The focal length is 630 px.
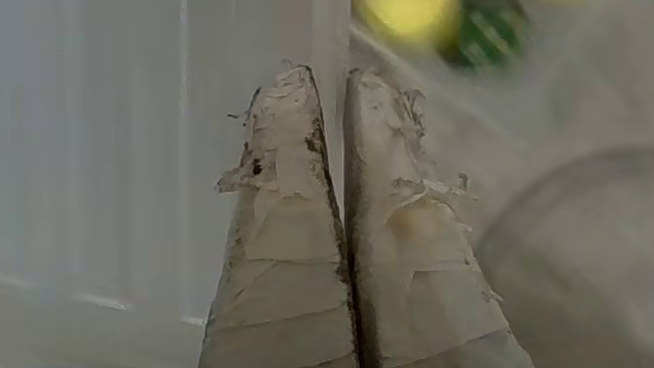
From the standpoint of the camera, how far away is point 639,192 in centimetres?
58.0

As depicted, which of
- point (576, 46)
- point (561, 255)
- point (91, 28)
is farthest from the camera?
point (561, 255)

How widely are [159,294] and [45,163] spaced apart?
57 millimetres

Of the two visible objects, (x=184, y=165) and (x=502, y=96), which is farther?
(x=502, y=96)

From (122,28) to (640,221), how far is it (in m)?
0.538

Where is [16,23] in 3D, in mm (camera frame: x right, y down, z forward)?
(-100, -51, 191)

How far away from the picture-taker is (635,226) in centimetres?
59.4

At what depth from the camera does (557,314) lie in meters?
0.616

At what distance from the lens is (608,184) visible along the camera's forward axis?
1.870 ft

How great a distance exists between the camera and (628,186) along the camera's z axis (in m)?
0.575

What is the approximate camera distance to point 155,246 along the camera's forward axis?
0.647ft

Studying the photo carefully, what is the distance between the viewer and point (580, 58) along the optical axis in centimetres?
51.6

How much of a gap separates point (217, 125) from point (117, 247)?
0.055 metres

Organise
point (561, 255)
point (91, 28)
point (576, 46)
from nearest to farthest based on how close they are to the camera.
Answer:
point (91, 28) < point (576, 46) < point (561, 255)

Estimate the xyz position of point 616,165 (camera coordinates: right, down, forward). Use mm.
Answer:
(248, -17, 564)

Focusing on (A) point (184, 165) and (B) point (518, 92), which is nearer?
(A) point (184, 165)

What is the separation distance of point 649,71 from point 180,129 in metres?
0.473

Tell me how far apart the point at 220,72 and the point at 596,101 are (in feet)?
1.437

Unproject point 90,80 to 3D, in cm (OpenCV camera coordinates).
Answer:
(-7.4, -3.2, 18.9)

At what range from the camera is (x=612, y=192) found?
57.5cm

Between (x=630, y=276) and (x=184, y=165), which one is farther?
(x=630, y=276)

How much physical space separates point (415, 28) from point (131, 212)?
0.317 m

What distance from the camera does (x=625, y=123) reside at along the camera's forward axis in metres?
0.549
